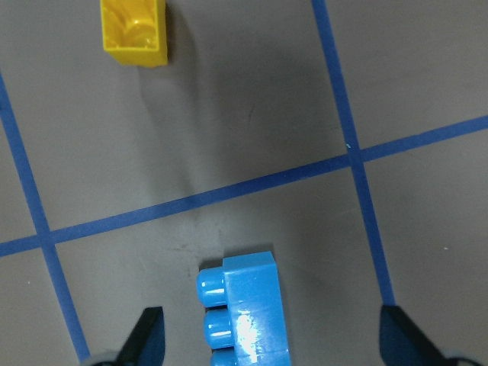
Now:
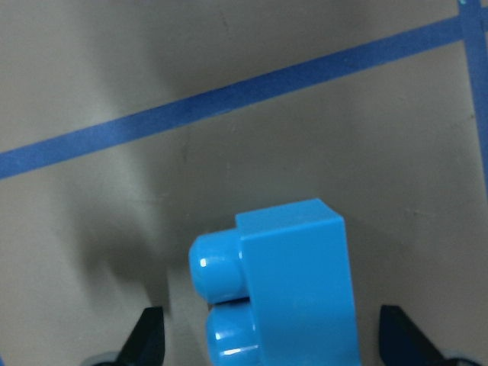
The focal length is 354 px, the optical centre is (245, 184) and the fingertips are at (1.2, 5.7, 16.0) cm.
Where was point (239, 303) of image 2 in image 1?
[222, 308]
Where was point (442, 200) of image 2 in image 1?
[343, 255]
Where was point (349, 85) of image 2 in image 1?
[286, 189]
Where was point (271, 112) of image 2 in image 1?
[243, 202]
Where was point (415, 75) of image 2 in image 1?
[324, 185]
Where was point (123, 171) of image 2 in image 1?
[162, 232]
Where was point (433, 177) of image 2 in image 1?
[337, 241]
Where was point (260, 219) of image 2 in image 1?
[235, 262]
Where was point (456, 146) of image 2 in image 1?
[350, 224]
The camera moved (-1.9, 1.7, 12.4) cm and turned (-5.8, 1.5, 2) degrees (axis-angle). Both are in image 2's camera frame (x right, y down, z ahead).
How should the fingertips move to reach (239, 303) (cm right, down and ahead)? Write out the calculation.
Match in image 1: (222, 308)
Lens distortion: small
Without the rotation = (222, 308) rotated by (5.8, -1.5, -2) degrees = (217, 270)
Disparity in y = 270 - 303 = -33 px
Pixels from centre = 270 - 184 = 86 px
Depth = (focal length * move down - pixels from centre * move ahead) / disparity = (354 * 1.7 - 86 * 12.4) / (-33) = (601.8 - 1066.4) / (-33) = -464.6 / (-33) = 14.1 cm
Right of the camera = (x - centre x) * depth / focal length = (239 - 245) * 14.1 / 354 = -0.2 cm
Down from the camera = (y - centre y) * depth / focal length = (303 - 184) * 14.1 / 354 = 4.7 cm
From the fingertips = (right, down, depth) - fingertips = (-0.2, 4.7, 14.1) - (1.2, 5.7, 16.0) = (-1.4, -1.0, -1.9) cm
Is that point where the fingertips would close? maybe
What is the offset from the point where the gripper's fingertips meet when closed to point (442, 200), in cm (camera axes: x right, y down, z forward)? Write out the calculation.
Match in image 1: (343, 255)
Lens distortion: small
Without the rotation = (343, 255) rotated by (5.8, -1.5, -2) degrees = (333, 215)
Disparity in x = 333 - 442 = -109 px
Pixels from centre = 333 - 245 = 88 px
Depth = (focal length * move right - pixels from centre * move ahead) / disparity = (354 * (-1.9) - 88 * 12.4) / (-109) = (-672.6 - 1091.2) / (-109) = -1763.8 / (-109) = 16.2 cm
Right of the camera = (x - centre x) * depth / focal length = (442 - 245) * 16.2 / 354 = 9.0 cm
Down from the camera = (y - centre y) * depth / focal length = (200 - 184) * 16.2 / 354 = 0.7 cm
From the fingertips = (right, down, depth) - fingertips = (9.0, 0.7, 16.2) - (1.2, 5.7, 16.0) = (7.8, -5.0, 0.2) cm
Is that point where the fingertips would close? no
